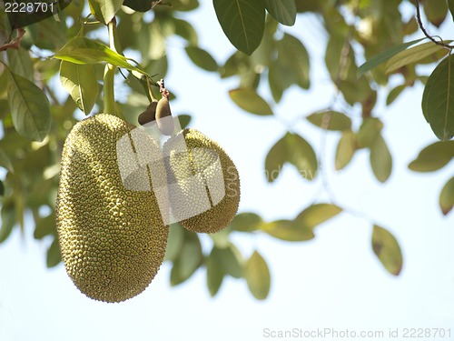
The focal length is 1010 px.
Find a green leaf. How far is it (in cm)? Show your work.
Pixel: (93, 54)
Edge pixels: (62, 47), (147, 75)
Size in pixels = √((147 - 62)² + (75 - 47)²) = 89 px
Real size ≈ 13.5 cm
Depth = focal length · real size / size in pixels = 1010 · 13.5 / 89 = 153.2 cm
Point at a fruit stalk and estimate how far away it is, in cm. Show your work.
Pixel: (110, 73)
Edge pixels: (108, 113), (113, 17)
Size in pixels = √((113 - 108)² + (113 - 17)²) = 96 px
Real size ≈ 15.7 cm
Depth = focal length · real size / size in pixels = 1010 · 15.7 / 96 = 165.2 cm
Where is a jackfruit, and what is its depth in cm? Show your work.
Pixel: (108, 212)
Edge pixels: (99, 114), (117, 301)
Size in pixels = √((117 - 99)² + (301 - 114)²) = 188 px
Real size ≈ 28.1 cm
Depth = focal length · real size / size in pixels = 1010 · 28.1 / 188 = 151.0 cm
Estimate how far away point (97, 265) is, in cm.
148.7
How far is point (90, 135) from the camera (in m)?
1.584
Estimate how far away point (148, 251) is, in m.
1.510
